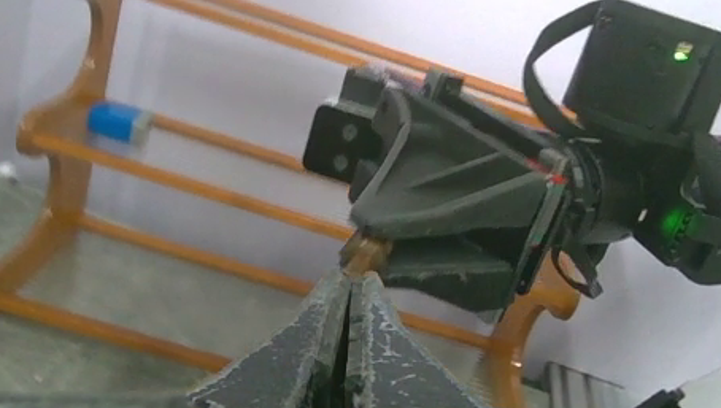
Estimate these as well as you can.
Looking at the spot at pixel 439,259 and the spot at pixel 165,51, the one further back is the spot at pixel 165,51.
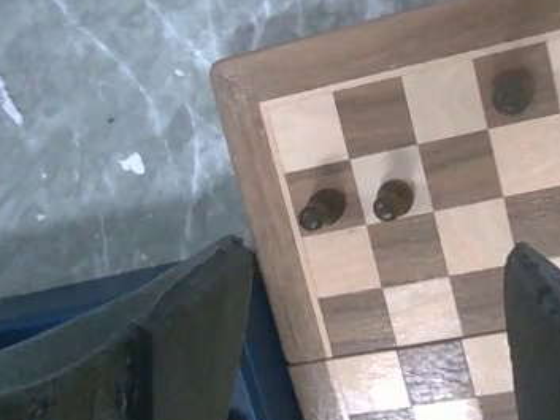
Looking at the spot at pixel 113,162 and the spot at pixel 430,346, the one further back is the spot at pixel 113,162.
